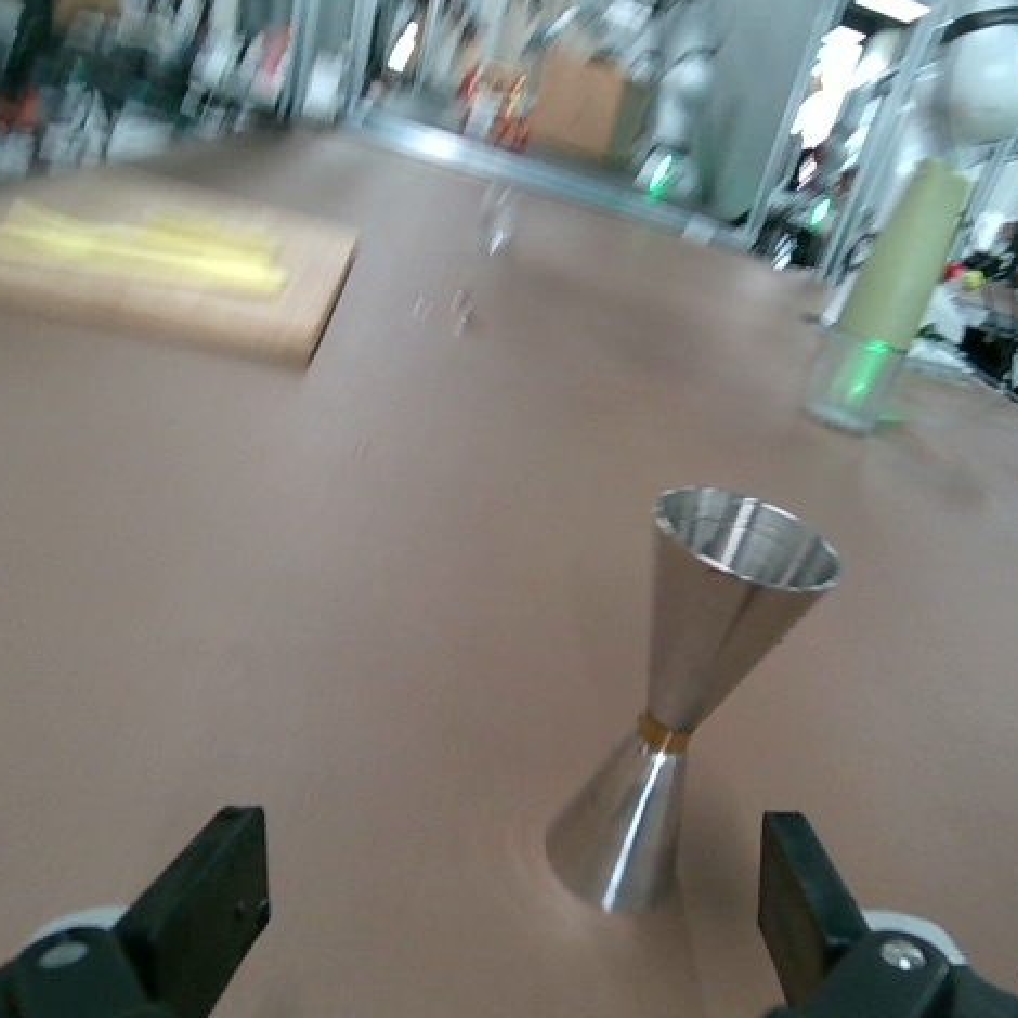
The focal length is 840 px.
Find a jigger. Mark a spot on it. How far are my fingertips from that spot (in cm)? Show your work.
Where the fingertips would meet: pixel (517, 824), depth: about 16.4 cm
Jigger: pixel (767, 551), depth: about 22.0 cm
Forward = object depth - fingertip depth = 22.0 - 16.4 = 5.6 cm
Right of the fingertips: about 6.2 cm
Down from the fingertips: about -5.1 cm
Total distance = sqrt(forward^2 + right^2 + down^2) = sqrt(5.6^2 + 6.2^2 + (-5.1)^2) = 9.8 cm
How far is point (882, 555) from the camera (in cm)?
52.7
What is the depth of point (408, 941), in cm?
21.0
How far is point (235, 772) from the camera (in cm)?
24.1
